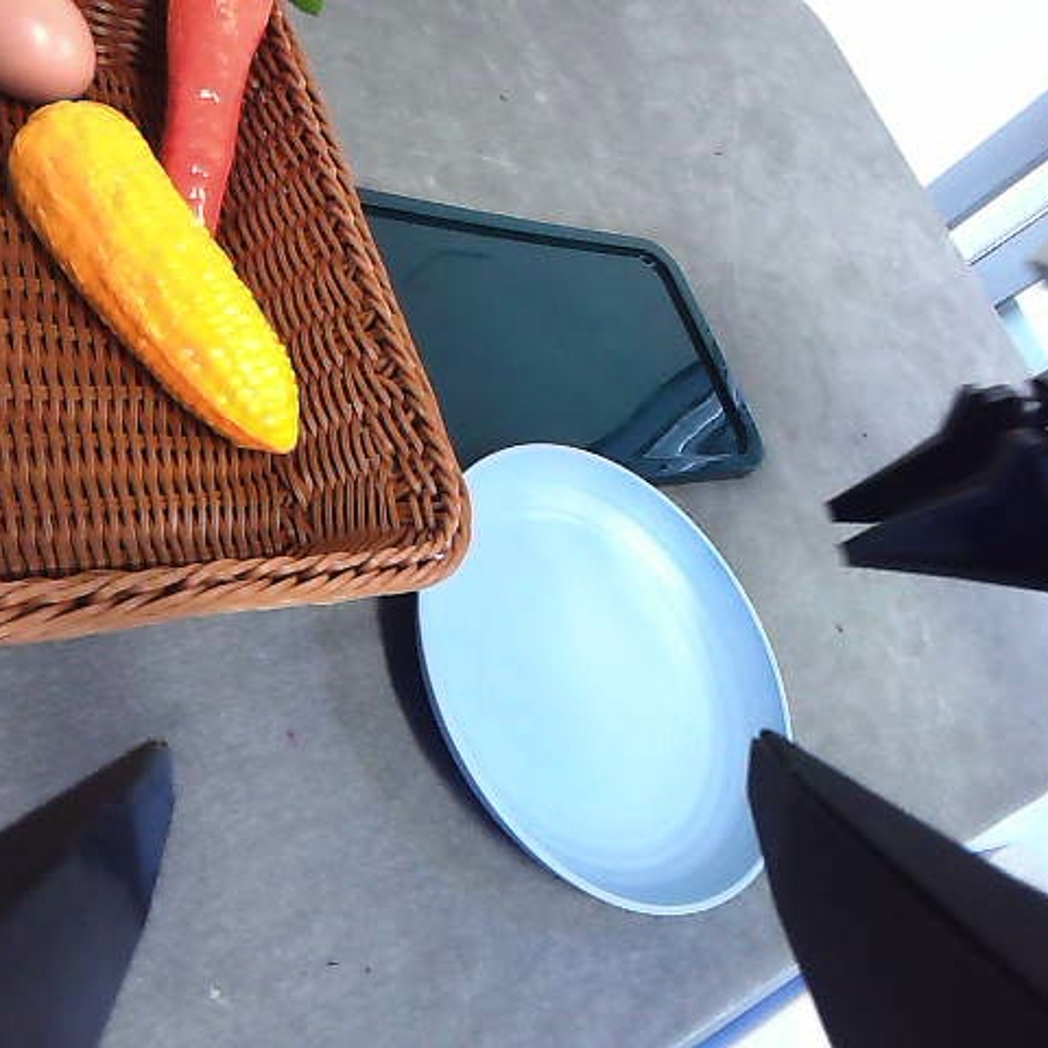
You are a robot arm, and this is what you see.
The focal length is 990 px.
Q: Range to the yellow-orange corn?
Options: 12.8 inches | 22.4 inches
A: 12.8 inches
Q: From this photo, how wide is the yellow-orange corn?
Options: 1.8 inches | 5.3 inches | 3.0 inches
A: 1.8 inches
